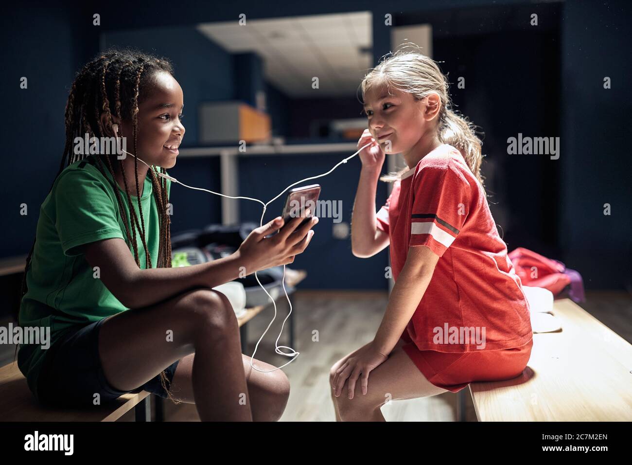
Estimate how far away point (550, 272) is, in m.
1.037
